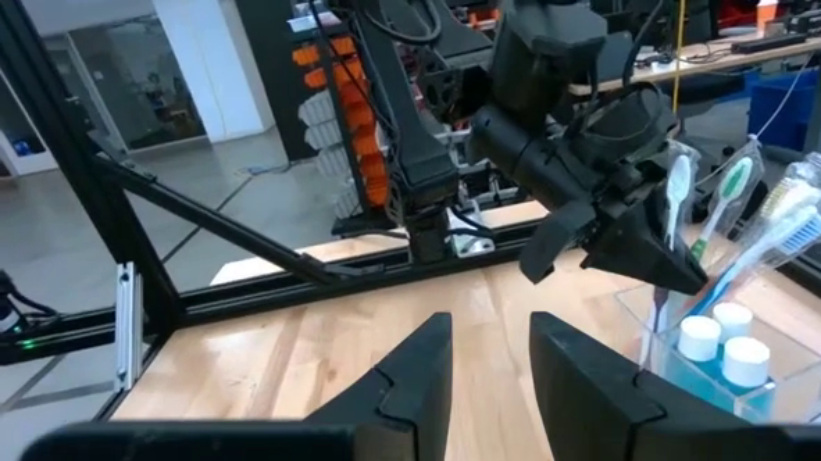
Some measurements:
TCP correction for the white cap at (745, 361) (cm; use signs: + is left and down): -16.2, 9.4
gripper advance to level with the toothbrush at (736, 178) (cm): 21.8
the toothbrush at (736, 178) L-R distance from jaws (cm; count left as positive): -19.5
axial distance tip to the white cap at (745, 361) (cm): 12.2
